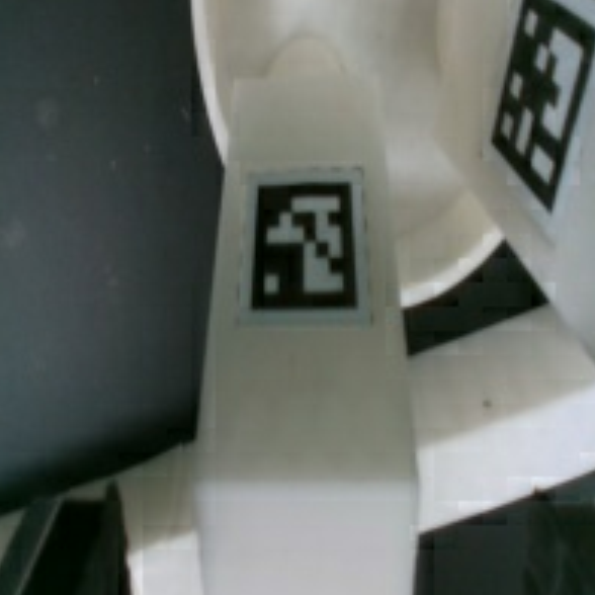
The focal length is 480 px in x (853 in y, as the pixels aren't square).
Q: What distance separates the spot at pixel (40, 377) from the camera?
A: approx. 187 millimeters
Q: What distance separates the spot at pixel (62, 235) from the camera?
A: approx. 171 millimeters
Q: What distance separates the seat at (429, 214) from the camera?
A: approx. 160 millimeters
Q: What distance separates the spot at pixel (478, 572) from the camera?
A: approx. 219 millimeters
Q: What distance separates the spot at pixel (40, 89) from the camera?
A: approx. 157 millimeters
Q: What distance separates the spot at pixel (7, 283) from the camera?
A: approx. 176 millimeters
